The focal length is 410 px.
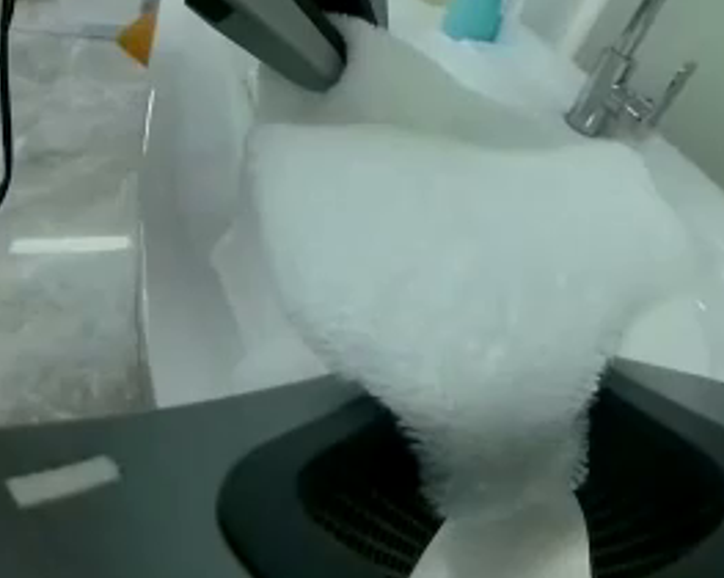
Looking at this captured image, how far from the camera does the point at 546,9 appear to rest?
52.3 cm

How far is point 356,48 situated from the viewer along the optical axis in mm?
155

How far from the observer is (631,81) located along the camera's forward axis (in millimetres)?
500

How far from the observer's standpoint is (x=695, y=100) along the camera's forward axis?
0.416 meters

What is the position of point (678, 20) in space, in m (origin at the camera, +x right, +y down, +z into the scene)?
(0.446, -0.380, 0.393)

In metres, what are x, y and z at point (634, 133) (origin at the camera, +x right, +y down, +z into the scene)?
(0.293, -0.160, 0.363)

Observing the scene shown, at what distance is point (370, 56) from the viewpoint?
15.2cm

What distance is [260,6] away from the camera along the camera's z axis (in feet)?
0.432

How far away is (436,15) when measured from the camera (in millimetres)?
556

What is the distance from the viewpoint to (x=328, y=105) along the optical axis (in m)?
0.162

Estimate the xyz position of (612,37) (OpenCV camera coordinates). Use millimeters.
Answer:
(394, -406, 504)

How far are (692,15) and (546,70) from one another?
0.844 feet

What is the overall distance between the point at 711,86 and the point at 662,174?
0.229m

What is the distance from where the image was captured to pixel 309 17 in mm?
143
